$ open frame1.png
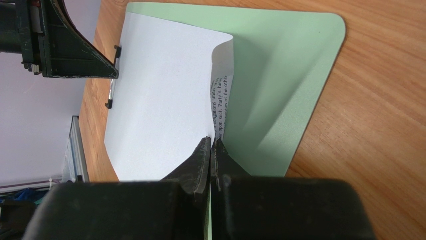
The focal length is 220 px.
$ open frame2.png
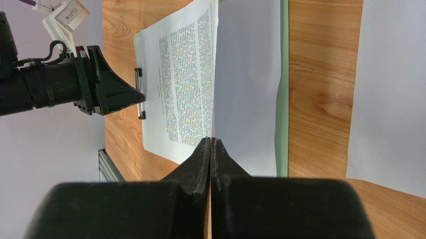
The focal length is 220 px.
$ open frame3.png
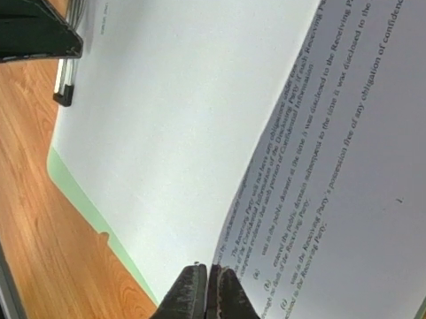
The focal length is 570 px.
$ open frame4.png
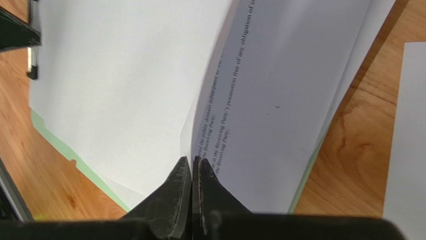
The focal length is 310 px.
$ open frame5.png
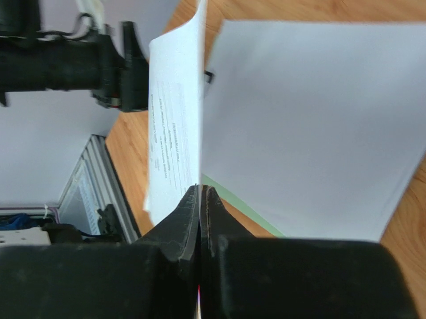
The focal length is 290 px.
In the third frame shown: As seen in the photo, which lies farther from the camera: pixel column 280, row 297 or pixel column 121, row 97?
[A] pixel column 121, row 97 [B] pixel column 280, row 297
[A] pixel column 121, row 97
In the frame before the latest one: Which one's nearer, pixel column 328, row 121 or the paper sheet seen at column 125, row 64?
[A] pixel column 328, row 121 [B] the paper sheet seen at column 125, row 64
[A] pixel column 328, row 121
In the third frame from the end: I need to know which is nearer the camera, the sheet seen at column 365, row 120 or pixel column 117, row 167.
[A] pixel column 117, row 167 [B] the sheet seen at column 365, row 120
[B] the sheet seen at column 365, row 120
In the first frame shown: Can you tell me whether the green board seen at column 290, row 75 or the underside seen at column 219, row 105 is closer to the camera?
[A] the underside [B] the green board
[B] the green board
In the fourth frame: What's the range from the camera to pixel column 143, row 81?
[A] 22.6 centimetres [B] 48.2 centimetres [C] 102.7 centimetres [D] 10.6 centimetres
[A] 22.6 centimetres
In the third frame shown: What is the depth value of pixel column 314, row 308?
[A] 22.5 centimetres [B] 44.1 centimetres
[A] 22.5 centimetres
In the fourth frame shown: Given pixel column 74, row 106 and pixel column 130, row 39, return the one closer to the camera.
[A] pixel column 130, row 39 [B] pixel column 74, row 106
[A] pixel column 130, row 39
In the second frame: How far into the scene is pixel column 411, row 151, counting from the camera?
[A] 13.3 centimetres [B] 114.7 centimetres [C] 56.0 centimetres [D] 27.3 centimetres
[A] 13.3 centimetres
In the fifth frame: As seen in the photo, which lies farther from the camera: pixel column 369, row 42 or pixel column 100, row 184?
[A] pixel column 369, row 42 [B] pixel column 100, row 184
[B] pixel column 100, row 184
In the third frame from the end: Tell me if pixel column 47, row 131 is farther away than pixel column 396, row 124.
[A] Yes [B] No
[A] Yes
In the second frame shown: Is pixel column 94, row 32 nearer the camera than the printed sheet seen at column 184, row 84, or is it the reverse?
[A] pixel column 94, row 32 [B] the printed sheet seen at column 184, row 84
[B] the printed sheet seen at column 184, row 84
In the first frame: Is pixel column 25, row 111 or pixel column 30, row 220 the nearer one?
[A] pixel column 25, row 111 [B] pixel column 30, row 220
[B] pixel column 30, row 220
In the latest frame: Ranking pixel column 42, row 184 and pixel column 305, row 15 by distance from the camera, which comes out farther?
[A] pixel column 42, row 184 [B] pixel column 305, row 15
[A] pixel column 42, row 184
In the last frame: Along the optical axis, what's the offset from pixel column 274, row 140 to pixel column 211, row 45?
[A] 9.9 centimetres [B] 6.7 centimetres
[A] 9.9 centimetres
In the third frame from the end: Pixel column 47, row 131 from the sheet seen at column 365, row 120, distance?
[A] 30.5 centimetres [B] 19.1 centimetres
[A] 30.5 centimetres
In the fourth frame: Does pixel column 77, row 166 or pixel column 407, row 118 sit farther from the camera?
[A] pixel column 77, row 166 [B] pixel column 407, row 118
[A] pixel column 77, row 166
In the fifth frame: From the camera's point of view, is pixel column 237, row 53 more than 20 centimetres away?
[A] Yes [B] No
[A] Yes
